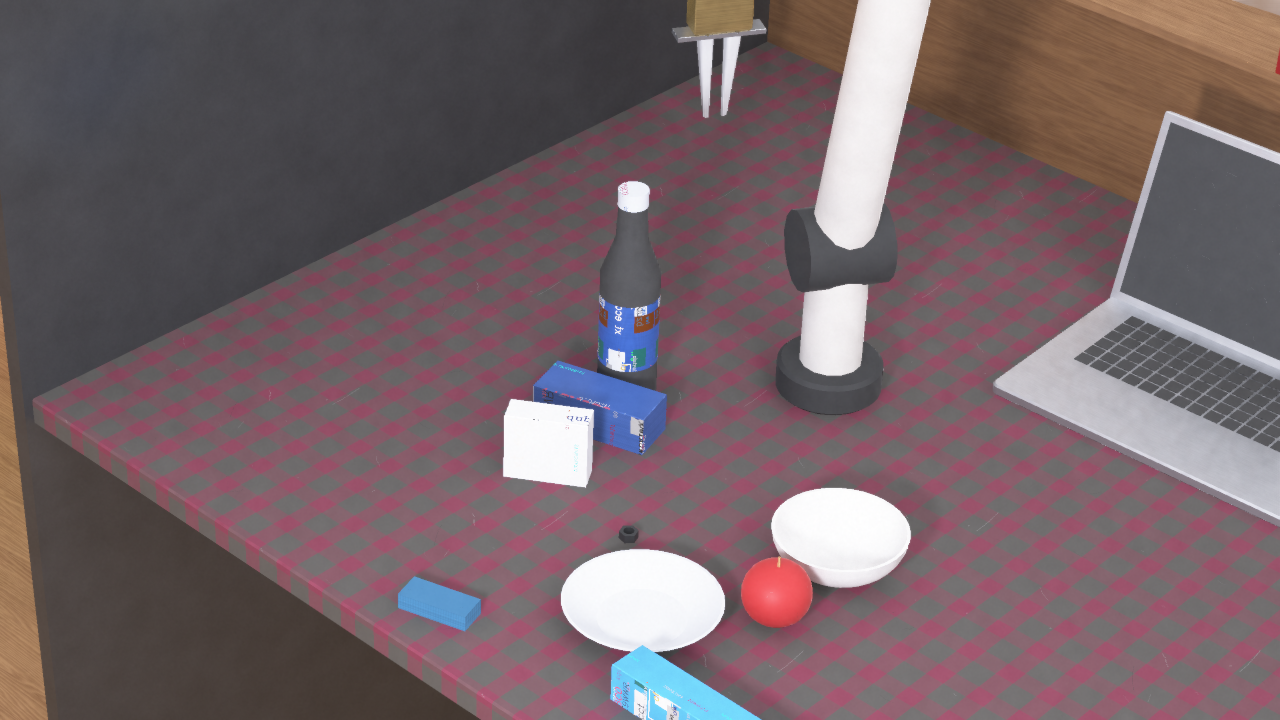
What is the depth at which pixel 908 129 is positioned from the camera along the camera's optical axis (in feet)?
10.60

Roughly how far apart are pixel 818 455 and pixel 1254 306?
19.62 inches

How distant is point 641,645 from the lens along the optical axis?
2.36 metres

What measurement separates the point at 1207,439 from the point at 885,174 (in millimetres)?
429

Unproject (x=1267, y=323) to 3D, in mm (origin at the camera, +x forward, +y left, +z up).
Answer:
(2807, -641, 37)

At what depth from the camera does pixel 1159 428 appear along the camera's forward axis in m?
2.71

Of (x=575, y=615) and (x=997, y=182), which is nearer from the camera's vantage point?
(x=575, y=615)

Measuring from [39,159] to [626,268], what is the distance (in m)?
0.57

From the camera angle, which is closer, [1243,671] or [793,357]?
[1243,671]

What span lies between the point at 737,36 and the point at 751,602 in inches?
31.31

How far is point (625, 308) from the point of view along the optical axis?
267.3cm

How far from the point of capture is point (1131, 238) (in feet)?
9.48

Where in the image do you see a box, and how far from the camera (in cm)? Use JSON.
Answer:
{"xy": [611, 403], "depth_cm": 266.2}

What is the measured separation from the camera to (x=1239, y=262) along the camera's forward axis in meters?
2.82

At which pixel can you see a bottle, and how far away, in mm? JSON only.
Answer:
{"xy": [630, 295], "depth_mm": 2664}

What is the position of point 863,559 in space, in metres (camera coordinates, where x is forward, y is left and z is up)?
(2.533, -0.206, -0.184)

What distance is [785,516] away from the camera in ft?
8.33

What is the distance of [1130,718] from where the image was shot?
93.12 inches

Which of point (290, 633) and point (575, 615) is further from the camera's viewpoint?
point (290, 633)
